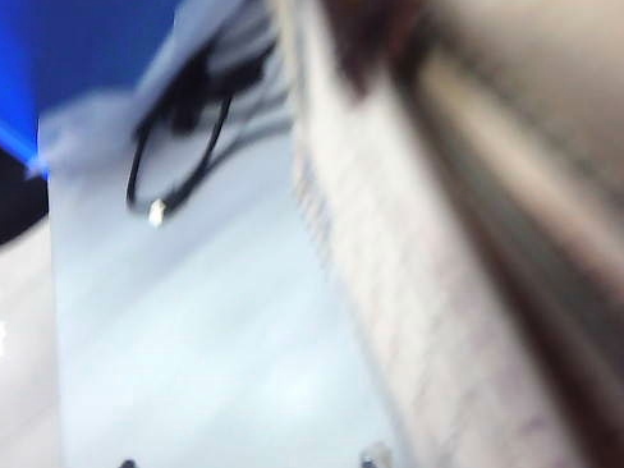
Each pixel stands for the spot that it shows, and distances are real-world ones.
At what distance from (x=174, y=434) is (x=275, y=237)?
97mm

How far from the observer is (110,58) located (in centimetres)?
43.6

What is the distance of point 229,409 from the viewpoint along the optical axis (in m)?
0.232

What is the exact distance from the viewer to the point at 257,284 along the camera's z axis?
0.264 metres

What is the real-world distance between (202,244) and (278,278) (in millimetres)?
63

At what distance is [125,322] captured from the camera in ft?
0.989

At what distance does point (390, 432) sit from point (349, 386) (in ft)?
0.079

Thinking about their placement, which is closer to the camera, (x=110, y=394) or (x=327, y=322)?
(x=327, y=322)

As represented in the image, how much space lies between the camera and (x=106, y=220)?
1.225 feet

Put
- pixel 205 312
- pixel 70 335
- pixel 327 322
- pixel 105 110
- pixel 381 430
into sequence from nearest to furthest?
pixel 381 430
pixel 327 322
pixel 205 312
pixel 70 335
pixel 105 110

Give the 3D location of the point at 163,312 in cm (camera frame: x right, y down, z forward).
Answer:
(-7.5, 3.9, 29.0)

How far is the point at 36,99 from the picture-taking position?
0.435 meters

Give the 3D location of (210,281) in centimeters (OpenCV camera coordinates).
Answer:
(-5.0, 2.4, 28.4)

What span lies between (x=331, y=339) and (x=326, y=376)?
0.59 inches

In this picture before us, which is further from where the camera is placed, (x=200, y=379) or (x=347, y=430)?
(x=200, y=379)

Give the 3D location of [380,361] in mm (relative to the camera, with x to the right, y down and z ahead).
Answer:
(24, 45, 207)

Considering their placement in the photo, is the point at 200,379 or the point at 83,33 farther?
the point at 83,33

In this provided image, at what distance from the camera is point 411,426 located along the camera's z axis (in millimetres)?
186

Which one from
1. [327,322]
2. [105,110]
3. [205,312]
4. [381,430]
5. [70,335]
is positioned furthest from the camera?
[105,110]

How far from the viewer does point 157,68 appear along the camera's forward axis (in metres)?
0.406

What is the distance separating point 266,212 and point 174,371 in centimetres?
8.7

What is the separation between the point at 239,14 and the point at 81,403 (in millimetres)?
280

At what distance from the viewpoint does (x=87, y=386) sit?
0.948 ft
